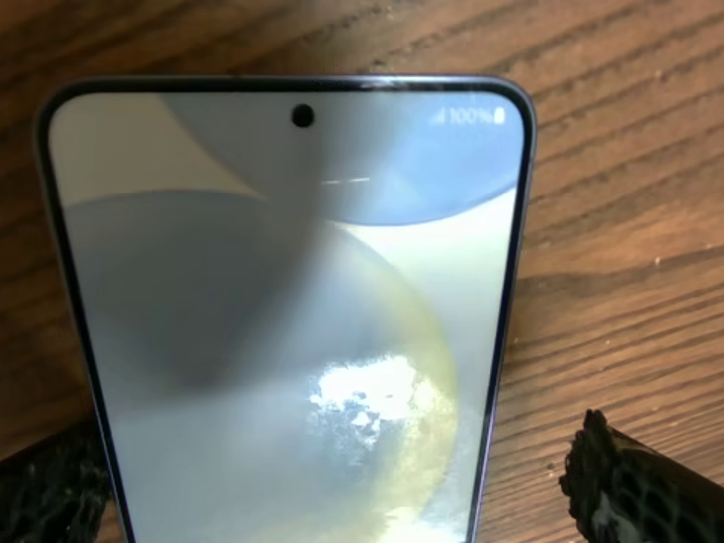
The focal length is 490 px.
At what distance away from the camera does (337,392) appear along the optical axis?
92 mm

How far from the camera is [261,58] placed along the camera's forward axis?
7.5 cm

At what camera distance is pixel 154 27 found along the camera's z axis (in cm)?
7.1

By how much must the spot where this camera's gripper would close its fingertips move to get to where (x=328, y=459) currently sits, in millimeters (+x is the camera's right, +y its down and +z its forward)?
(-3, 4, 3)

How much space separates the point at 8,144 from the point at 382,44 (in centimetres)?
6.0

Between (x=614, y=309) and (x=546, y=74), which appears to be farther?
(x=614, y=309)

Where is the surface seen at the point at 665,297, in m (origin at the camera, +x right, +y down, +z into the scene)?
(0.067, 0.006, 0.110)

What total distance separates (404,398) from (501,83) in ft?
0.20

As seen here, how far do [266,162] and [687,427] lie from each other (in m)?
0.13

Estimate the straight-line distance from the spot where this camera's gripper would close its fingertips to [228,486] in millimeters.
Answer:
25

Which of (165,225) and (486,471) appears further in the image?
(486,471)

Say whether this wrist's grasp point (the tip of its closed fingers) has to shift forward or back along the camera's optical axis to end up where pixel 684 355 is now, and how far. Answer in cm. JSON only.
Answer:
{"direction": "forward", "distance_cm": 2.3}

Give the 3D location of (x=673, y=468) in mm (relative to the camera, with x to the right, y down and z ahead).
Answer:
(47, 30, 75)

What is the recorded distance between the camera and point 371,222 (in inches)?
3.18

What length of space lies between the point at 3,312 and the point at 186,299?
0.03 metres

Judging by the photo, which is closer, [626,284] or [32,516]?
[32,516]

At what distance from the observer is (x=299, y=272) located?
82mm

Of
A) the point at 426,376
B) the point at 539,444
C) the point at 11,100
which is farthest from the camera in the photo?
the point at 539,444

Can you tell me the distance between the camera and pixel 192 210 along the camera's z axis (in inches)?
2.98

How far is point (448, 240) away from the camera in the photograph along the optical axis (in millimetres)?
85

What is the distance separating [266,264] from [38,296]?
4.0cm

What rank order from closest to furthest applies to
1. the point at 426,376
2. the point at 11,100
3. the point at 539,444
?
the point at 11,100, the point at 426,376, the point at 539,444

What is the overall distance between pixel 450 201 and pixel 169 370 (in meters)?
0.06

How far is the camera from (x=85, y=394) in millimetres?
91

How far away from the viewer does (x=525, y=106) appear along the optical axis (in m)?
0.08

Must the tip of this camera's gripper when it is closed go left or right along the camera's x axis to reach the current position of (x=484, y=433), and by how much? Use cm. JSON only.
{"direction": "right", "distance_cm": 3.0}

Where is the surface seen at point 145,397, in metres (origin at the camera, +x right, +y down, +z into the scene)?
(-0.039, 0.023, 0.087)
